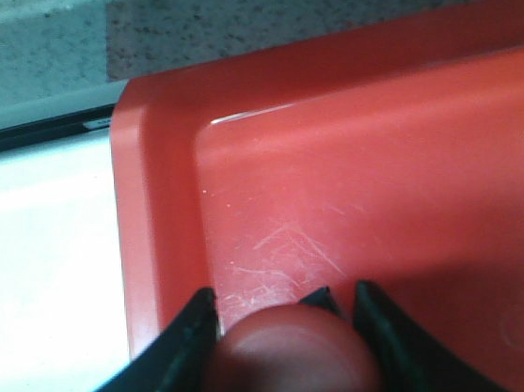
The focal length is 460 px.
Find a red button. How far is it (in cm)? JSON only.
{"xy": [290, 366], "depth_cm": 8.7}
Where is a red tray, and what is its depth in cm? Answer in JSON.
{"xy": [406, 168], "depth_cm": 18.9}
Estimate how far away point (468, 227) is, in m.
0.181
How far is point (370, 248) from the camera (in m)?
0.185
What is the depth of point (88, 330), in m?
0.196
